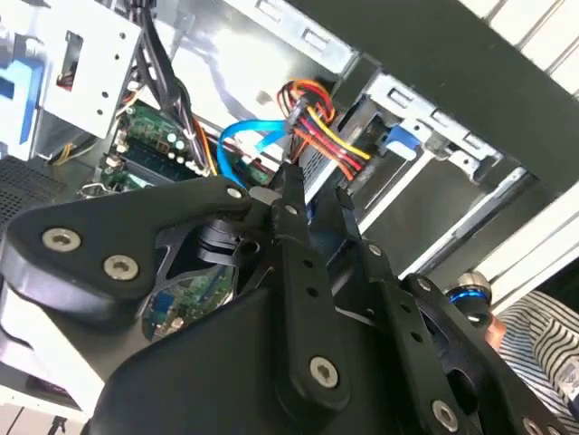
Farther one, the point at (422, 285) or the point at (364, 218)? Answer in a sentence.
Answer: It would be the point at (364, 218).
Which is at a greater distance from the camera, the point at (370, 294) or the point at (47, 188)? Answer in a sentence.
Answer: I think the point at (47, 188).
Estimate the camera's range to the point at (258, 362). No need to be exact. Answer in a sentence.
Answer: That's 67 millimetres.
